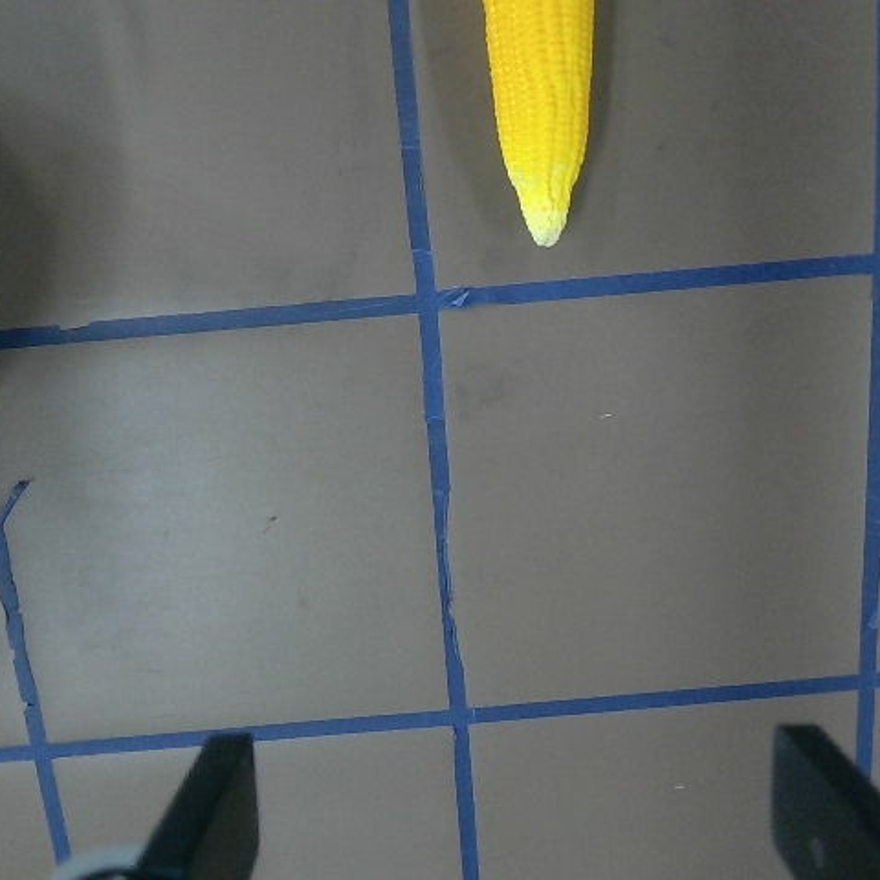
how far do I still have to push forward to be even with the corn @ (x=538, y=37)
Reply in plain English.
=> The gripper's remaining advance to be level with the corn is 228 mm.
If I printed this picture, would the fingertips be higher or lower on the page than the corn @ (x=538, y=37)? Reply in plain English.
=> The fingertips are lower in the picture.
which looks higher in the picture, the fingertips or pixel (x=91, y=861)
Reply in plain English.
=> In the picture, the fingertips appear higher than pixel (x=91, y=861).
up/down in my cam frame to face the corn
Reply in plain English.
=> To point right at the corn, the image-frame shift for the gripper is up.
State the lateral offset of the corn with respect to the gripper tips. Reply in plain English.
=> In the left-right direction, the corn is displaced from the claw by 27 mm to the right.
